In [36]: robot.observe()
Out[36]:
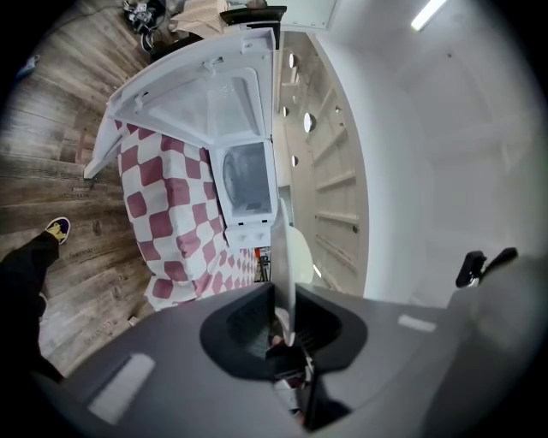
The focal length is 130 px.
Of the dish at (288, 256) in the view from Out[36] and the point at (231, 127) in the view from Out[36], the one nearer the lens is the dish at (288, 256) in the view from Out[36].
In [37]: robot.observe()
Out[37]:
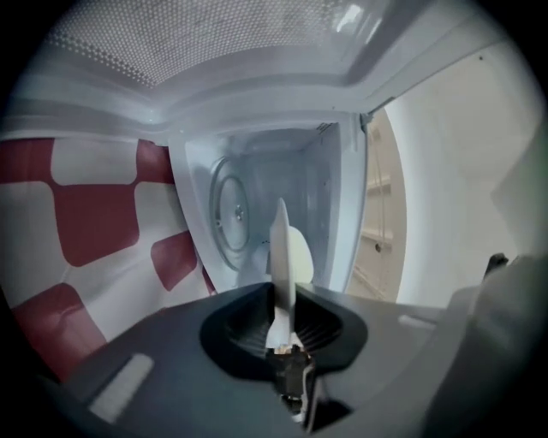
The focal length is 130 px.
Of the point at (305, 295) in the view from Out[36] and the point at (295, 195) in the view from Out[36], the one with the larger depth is the point at (295, 195) in the view from Out[36].
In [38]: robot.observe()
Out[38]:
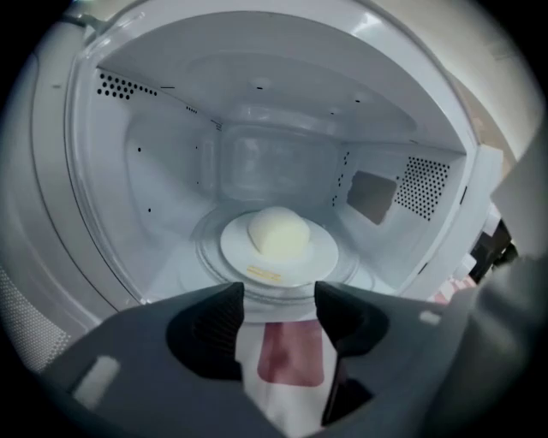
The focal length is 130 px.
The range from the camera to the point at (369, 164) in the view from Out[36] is 134.9 centimetres.
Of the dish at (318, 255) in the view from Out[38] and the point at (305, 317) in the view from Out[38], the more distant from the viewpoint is the dish at (318, 255) in the view from Out[38].
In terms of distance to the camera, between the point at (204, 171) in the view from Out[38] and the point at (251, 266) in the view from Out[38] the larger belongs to the point at (204, 171) in the view from Out[38].
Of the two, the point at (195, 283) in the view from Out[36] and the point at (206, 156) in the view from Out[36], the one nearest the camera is the point at (195, 283) in the view from Out[36].
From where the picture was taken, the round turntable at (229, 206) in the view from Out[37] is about 24.1 centimetres away.
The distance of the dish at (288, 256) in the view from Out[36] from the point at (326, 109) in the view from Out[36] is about 506.0 centimetres.
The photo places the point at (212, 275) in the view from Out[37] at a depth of 19.9 centimetres.
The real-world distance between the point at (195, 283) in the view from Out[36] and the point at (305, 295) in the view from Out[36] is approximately 35.8 centimetres.
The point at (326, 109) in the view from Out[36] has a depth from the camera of 328.3 centimetres.
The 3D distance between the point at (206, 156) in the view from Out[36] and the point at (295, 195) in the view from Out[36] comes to 530.1 centimetres.
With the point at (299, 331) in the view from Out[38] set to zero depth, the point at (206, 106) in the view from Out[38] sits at 2.5 centimetres.
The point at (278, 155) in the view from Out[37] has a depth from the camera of 35.7 centimetres.
